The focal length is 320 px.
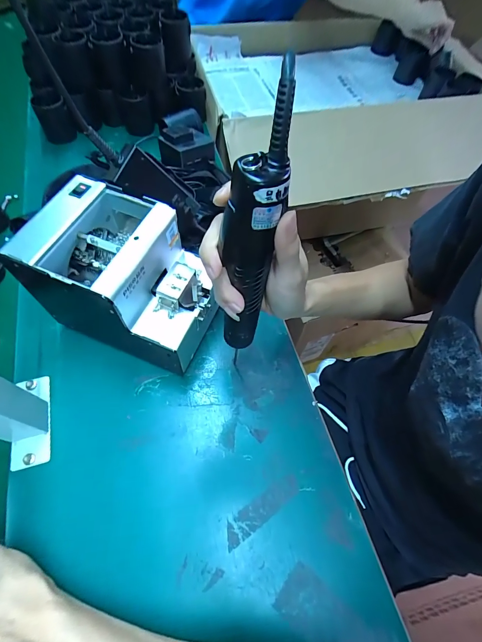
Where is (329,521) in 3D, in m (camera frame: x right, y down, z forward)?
(0.092, 0.210, 0.334)

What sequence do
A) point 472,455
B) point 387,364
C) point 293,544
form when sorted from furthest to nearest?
point 387,364
point 293,544
point 472,455

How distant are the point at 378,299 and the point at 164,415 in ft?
0.972

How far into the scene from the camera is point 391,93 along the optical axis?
796 millimetres

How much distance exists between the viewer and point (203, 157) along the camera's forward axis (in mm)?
543

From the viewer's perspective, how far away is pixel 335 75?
2.713ft

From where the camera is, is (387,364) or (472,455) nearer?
(472,455)

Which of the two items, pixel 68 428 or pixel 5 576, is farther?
pixel 68 428

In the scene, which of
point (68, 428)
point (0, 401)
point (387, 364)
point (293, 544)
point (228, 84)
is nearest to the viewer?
point (0, 401)

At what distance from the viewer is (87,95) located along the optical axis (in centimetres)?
58.4

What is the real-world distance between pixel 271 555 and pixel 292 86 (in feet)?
1.282

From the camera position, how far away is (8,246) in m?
0.294

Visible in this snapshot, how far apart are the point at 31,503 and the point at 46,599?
0.334 ft

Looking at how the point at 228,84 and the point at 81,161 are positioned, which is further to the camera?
the point at 228,84

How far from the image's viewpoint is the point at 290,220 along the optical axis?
0.221 metres

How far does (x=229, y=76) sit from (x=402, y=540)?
975 mm

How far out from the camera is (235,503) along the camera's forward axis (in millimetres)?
338

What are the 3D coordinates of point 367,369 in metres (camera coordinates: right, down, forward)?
(0.216, 0.083, 0.547)

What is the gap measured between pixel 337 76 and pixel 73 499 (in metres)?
1.044

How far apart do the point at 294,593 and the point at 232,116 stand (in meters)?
0.705

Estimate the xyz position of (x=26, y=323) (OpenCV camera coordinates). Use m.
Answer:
(-0.275, 0.003, 0.410)

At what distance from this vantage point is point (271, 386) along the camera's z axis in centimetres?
40.0

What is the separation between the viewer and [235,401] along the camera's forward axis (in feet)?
1.274
